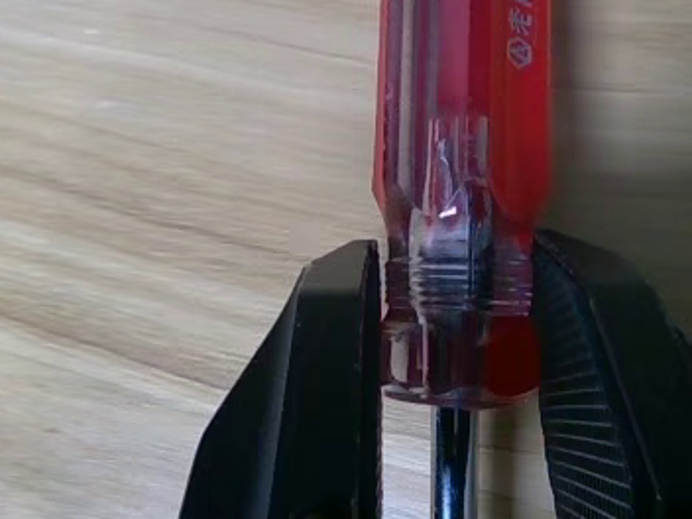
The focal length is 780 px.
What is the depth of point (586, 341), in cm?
7.2
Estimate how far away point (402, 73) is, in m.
0.10
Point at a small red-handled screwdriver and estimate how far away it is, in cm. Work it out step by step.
Location: (462, 73)
Endpoints: (374, 192), (547, 192)
Span in the image = 547 − 374 = 173 px
Real span ≈ 2.3 cm
Depth = focal length × real span / span in the image = 780 × 2.3 / 173 = 10.4 cm
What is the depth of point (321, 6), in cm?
13.0
